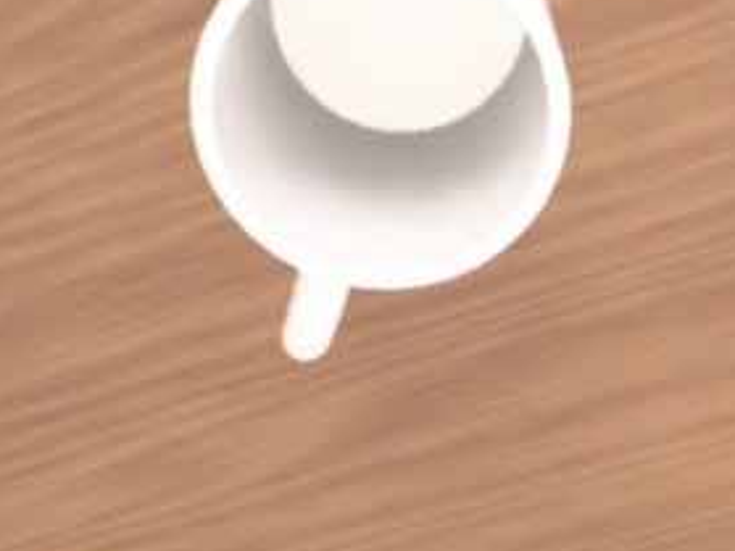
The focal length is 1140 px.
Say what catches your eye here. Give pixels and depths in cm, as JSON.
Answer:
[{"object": "mug", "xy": [383, 88], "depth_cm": 28.5}]

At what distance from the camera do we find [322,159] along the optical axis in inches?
10.20

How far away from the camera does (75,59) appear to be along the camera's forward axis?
291 mm

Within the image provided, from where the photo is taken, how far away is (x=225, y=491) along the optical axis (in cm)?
34.9

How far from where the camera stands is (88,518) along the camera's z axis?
35.7 cm
